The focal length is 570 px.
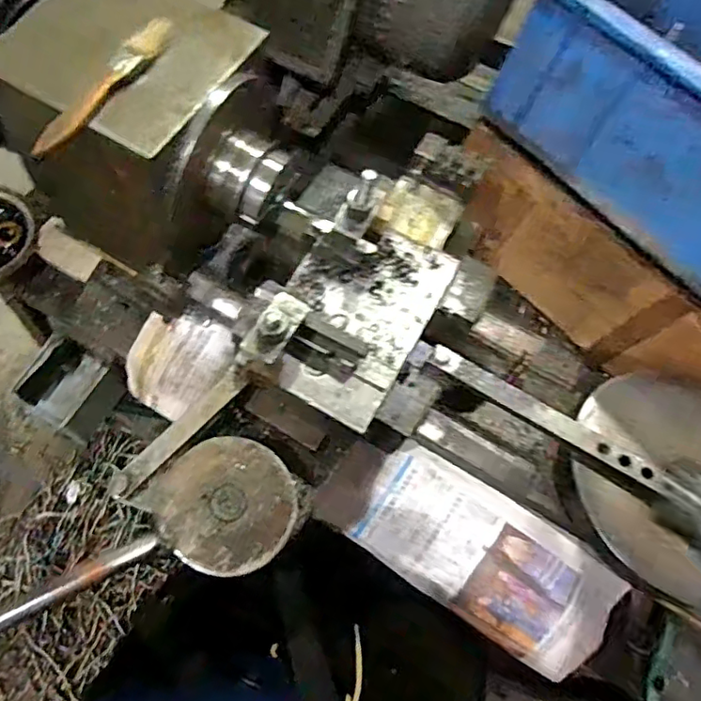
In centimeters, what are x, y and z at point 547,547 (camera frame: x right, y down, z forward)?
(18.0, 18.7, 59.2)

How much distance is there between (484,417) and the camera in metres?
0.56

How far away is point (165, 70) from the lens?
41.4 cm

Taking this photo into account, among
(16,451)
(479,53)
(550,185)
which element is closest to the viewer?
(550,185)

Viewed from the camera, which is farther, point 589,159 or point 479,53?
point 479,53

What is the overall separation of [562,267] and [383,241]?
256 millimetres

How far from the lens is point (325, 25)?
0.60 meters

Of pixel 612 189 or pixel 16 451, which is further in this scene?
pixel 16 451

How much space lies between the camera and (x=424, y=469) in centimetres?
59.6

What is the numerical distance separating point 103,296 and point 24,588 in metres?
0.81

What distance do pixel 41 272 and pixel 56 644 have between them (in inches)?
32.19

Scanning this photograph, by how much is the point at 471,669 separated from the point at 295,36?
0.67 m

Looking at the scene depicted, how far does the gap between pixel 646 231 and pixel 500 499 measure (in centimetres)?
28.3

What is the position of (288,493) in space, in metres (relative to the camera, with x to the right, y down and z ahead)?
(-0.048, 0.106, 0.423)

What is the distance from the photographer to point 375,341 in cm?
46.6

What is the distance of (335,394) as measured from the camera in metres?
0.44

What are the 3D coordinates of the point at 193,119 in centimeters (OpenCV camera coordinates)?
(-11.8, -17.2, 40.5)

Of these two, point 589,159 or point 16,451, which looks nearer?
point 589,159

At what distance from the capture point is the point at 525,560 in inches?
23.06

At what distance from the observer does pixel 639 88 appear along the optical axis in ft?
1.65

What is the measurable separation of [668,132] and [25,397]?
0.67 m

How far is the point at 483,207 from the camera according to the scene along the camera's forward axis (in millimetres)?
694

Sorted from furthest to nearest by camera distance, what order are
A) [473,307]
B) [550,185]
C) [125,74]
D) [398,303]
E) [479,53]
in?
[479,53] > [550,185] > [473,307] > [398,303] > [125,74]
